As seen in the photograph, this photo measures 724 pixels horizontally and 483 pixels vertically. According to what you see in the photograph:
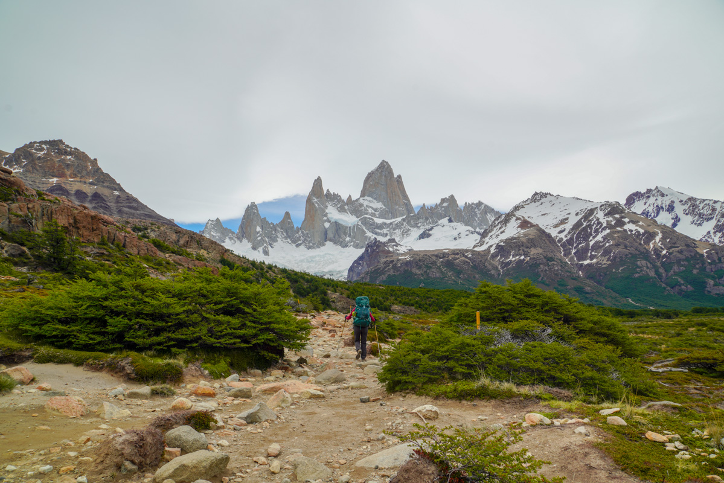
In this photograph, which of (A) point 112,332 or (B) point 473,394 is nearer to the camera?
(B) point 473,394

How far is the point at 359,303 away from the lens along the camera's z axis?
614 inches

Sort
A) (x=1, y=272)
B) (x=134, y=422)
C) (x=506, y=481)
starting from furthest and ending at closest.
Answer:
(x=1, y=272) → (x=134, y=422) → (x=506, y=481)

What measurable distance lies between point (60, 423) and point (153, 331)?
5.09 metres

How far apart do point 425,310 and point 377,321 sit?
34196mm

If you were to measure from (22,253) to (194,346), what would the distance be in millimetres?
30018

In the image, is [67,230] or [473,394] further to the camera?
[67,230]

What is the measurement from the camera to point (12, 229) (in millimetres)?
32156

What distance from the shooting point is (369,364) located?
14336mm

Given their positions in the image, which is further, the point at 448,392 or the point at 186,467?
the point at 448,392

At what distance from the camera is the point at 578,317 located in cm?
1313

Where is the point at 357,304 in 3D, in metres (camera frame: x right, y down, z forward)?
(-0.20, 3.05, 15.73)

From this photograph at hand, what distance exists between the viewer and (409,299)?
61.6 metres

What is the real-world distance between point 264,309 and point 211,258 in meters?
47.7

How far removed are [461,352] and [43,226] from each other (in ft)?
144

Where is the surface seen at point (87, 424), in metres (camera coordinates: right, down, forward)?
(-4.74, 3.15, 5.62)

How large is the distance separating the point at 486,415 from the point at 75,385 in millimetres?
9668

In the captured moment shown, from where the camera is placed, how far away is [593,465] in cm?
438

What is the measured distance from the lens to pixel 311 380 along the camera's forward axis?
11.8m

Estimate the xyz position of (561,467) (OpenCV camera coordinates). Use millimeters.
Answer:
(2723, 3091, 4449)

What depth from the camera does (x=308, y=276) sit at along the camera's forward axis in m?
67.0

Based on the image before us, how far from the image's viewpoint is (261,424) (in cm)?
703

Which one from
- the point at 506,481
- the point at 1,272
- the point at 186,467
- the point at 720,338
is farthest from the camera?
the point at 720,338
